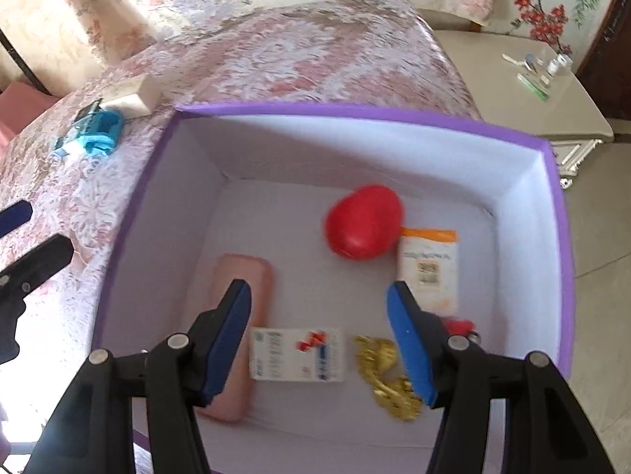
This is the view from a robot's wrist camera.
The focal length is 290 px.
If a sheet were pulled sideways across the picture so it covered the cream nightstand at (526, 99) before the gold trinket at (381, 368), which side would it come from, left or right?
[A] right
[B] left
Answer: A
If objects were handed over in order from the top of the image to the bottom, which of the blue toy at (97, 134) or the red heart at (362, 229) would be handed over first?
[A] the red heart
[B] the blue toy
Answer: B
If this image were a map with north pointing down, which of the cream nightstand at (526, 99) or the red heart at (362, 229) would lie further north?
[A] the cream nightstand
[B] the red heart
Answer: B
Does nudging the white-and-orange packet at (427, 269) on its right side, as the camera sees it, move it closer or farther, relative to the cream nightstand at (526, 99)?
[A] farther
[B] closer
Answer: A
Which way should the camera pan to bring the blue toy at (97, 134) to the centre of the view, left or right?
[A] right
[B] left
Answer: B
